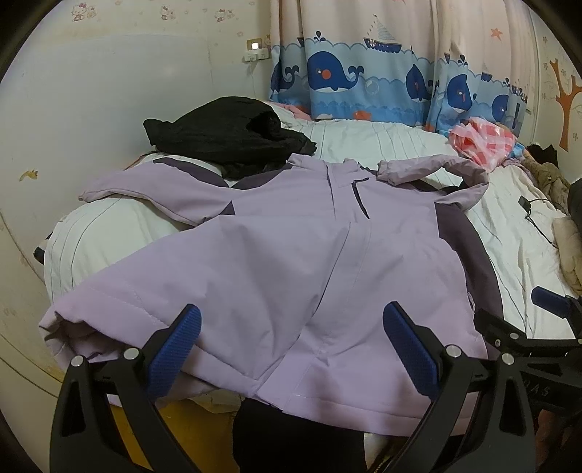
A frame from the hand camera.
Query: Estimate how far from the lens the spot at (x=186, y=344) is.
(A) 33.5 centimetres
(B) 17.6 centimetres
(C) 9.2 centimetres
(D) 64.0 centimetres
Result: (C) 9.2 centimetres
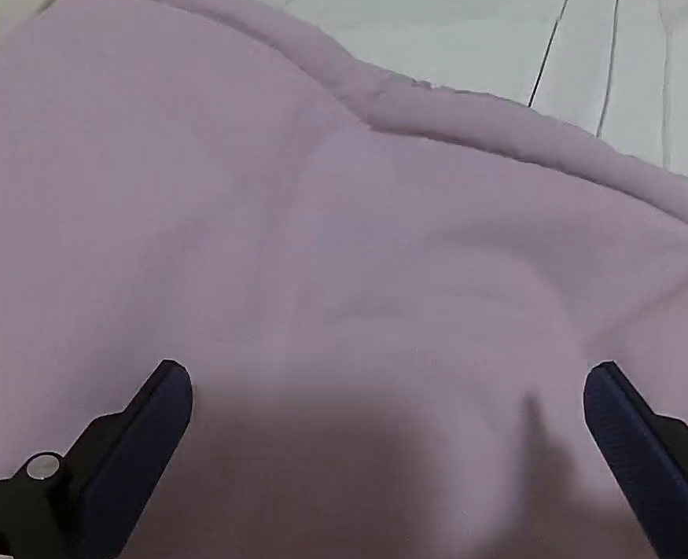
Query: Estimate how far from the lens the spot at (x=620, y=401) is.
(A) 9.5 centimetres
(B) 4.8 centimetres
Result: (A) 9.5 centimetres
